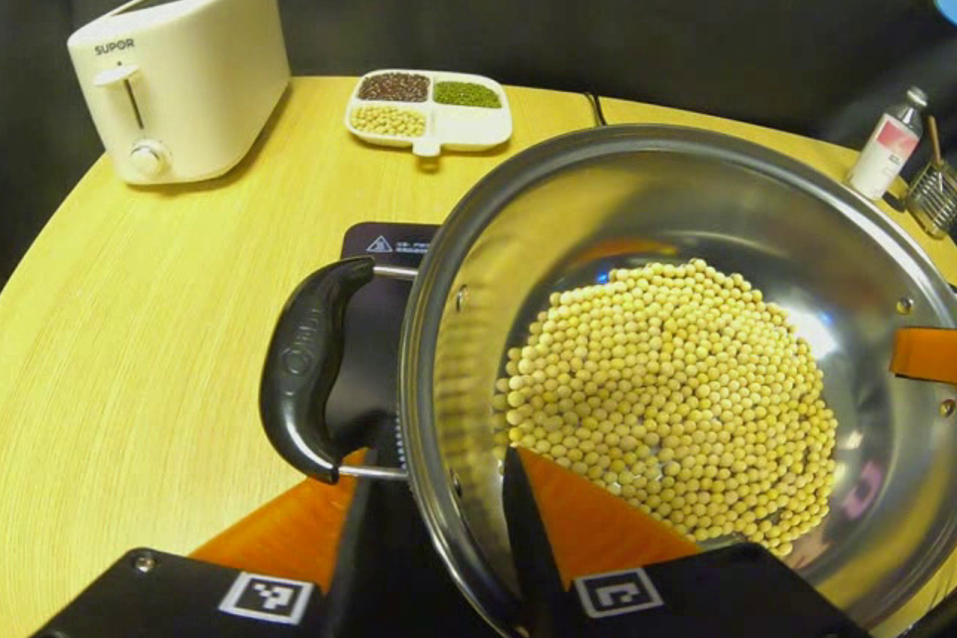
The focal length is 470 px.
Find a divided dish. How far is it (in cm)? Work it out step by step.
Pixel: (428, 109)
Edges: (344, 114), (511, 114)
Span in the image = 511 - 344 = 167 px
Actual span ~ 14.3 cm
Distance from the camera = focal length * actual span / span in the image = 470 * 14.3 / 167 = 40.2 cm
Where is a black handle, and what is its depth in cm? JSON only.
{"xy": [309, 367], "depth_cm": 12.8}
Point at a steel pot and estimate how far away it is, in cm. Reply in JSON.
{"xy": [671, 382], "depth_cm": 18.2}
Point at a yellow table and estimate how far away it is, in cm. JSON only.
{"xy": [123, 382], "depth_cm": 20.9}
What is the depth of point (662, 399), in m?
0.176
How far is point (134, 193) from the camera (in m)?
0.309
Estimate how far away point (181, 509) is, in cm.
16.9
